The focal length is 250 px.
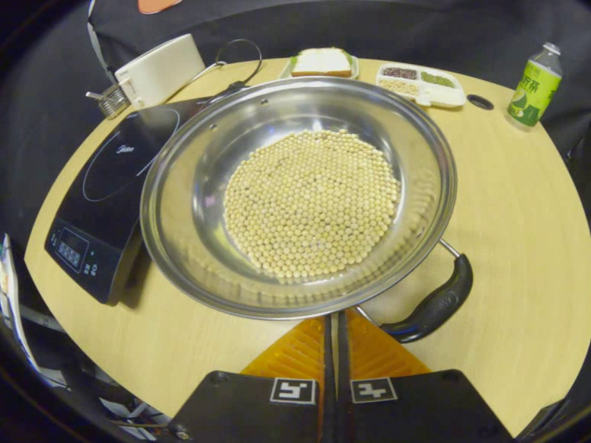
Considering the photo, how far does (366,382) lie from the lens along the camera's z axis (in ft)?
0.209

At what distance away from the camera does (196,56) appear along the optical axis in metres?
0.498

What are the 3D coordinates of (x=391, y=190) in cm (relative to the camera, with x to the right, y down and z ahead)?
(7.3, -2.7, 17.7)

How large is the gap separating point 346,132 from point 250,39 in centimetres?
64.9

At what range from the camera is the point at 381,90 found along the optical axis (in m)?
0.169

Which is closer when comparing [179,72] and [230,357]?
[230,357]

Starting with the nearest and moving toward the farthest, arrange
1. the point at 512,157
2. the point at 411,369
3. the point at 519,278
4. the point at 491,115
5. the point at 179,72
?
the point at 411,369
the point at 519,278
the point at 512,157
the point at 491,115
the point at 179,72

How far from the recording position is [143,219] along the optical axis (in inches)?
6.07

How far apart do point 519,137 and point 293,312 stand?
43.6cm

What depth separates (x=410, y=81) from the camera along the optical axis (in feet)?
1.129

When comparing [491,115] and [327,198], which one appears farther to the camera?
[491,115]

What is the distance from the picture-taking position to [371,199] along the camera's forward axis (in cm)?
17.9

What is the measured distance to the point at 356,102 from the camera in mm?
189

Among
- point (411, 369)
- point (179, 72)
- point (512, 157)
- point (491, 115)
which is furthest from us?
point (179, 72)

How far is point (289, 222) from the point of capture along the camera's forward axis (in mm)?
187

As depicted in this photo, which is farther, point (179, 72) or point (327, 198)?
point (179, 72)

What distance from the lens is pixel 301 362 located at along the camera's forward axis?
0.088 metres

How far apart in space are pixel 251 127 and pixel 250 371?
221 mm

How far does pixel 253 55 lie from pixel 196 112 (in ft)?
1.485

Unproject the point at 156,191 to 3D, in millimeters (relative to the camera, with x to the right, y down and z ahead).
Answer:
(-113, -26, 173)

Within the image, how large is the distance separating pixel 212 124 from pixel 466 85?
49.9 cm

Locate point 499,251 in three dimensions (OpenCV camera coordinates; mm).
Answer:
(204, 36, 182)

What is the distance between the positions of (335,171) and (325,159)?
0.017 meters
